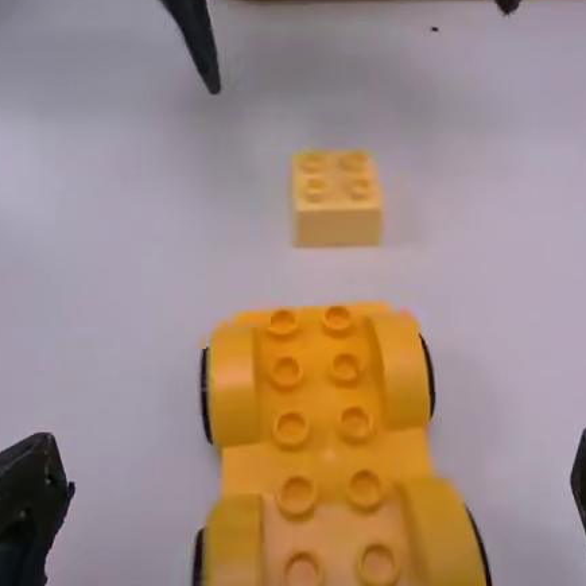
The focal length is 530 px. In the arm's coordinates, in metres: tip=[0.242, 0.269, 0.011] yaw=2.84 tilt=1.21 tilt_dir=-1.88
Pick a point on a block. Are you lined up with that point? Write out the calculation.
Block: at (336, 194)
Where the gripper would land if lowered vertically: (316, 519)
Offset right in the image ≈ 0.007 m
Offset up in the image ≈ 0.111 m
Image right, in the arm's axes = (cos(yaw), sin(yaw)) = (cos(2.84), sin(2.84)) = (-0.955, 0.297)
Image up, in the arm's axes = (-sin(yaw), cos(yaw)) = (-0.297, -0.955)
Move = offset right · image right + offset up · image up = 0.007 · (-0.955, 0.297) + 0.111 · (-0.297, -0.955) = (-0.040, -0.104) m
Goal = tip + move = (0.242, 0.269) + (-0.040, -0.104) = (0.202, 0.165) m
Distance to move = √((-0.040)² + (-0.104)²) = 0.111 m
Lined up (within 0.02 m)? 0.111 ≥ 0.02, so no
